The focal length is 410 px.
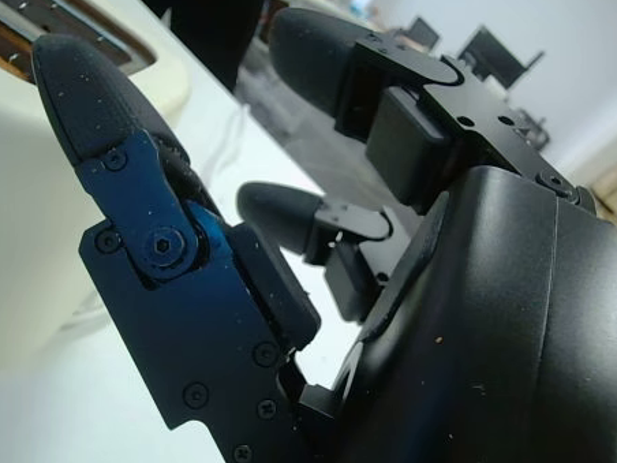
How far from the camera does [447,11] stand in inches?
114.67

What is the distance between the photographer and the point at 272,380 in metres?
0.068

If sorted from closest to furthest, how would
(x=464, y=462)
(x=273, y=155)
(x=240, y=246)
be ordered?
(x=464, y=462)
(x=240, y=246)
(x=273, y=155)

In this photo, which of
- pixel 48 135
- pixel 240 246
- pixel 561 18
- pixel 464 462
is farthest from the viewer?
pixel 561 18

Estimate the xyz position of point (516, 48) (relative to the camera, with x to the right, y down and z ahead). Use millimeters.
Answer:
(1366, -1199, 2671)

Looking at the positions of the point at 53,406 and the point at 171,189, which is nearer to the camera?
the point at 171,189

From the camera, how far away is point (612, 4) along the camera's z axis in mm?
2353

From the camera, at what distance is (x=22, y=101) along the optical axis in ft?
0.433

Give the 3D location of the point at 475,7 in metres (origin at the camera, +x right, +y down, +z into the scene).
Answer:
(1.135, -1.513, 2.799)

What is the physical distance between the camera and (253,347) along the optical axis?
2.74 inches

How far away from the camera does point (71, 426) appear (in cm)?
22.1

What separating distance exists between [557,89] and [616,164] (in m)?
0.737

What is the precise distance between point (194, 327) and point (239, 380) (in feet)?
0.039

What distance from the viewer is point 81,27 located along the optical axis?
190 millimetres

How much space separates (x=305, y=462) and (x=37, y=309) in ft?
0.582

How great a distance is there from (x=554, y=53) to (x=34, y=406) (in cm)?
313.3

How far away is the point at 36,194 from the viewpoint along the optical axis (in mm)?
149

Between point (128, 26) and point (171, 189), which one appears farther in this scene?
point (128, 26)

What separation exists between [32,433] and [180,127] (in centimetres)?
34.0

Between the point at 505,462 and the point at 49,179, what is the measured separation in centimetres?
15.7

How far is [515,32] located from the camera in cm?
266.7

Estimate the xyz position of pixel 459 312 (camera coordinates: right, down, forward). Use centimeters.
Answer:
(2.1, 1.1, 5.5)

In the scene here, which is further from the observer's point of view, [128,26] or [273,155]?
[273,155]
